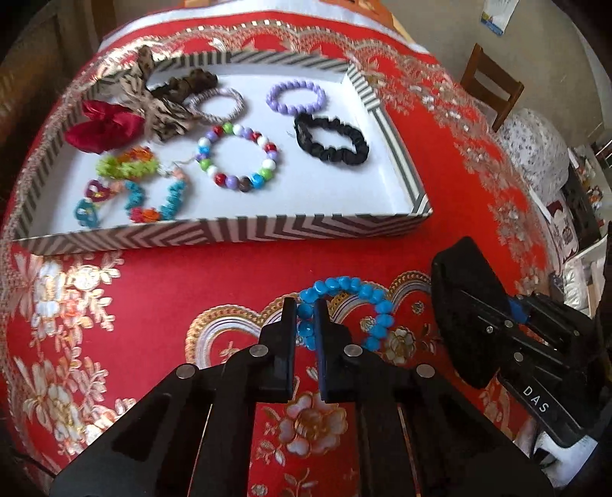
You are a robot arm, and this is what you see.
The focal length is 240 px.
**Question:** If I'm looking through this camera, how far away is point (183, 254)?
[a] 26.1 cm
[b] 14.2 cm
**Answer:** [b] 14.2 cm

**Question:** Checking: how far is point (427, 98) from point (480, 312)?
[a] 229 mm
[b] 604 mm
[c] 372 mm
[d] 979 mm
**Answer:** [c] 372 mm

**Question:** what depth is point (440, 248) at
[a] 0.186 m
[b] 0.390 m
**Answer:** [a] 0.186 m

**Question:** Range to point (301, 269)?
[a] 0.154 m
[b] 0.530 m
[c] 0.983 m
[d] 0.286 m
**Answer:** [a] 0.154 m

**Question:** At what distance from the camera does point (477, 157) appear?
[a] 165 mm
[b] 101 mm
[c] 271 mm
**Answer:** [c] 271 mm

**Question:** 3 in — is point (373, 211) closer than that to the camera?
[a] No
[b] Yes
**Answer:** [a] No

